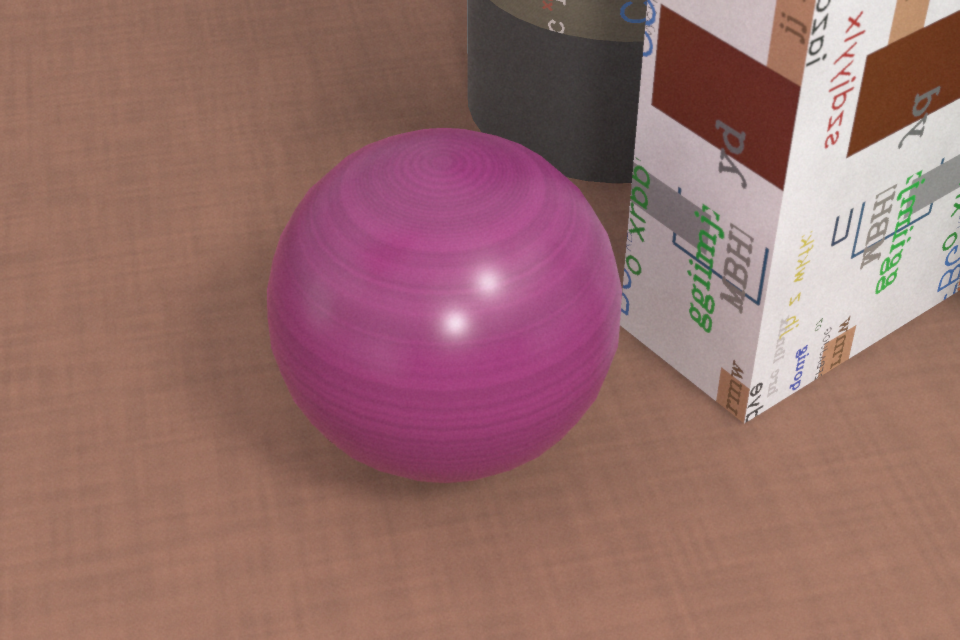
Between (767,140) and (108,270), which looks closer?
(767,140)

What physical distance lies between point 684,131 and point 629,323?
56 millimetres

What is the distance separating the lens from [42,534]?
29.0cm

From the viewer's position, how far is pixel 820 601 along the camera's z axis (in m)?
0.28

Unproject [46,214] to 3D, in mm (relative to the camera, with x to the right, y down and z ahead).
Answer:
(-103, -25, 363)

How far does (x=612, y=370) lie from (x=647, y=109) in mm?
60

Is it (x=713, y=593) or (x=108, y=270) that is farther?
(x=108, y=270)

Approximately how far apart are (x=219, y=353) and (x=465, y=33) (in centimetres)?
14.0

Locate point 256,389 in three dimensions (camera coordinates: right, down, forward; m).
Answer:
(-0.047, 0.015, 0.319)

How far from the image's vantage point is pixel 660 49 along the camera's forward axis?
283 mm

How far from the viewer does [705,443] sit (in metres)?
0.31

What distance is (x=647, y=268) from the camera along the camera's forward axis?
1.037 feet

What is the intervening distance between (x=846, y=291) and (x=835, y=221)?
2.3 cm

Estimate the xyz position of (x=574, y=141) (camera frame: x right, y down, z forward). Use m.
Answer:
(0.023, -0.043, 0.367)

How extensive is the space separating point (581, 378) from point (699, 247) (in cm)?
4.5

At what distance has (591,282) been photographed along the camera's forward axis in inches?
10.58

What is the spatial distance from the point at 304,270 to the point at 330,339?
1.4 cm

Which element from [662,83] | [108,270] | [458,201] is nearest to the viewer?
[458,201]

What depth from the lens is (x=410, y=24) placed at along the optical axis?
42.8cm

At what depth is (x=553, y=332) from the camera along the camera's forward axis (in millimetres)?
262

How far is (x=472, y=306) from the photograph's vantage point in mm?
256

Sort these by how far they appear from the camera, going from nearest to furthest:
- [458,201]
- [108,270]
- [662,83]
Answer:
[458,201]
[662,83]
[108,270]
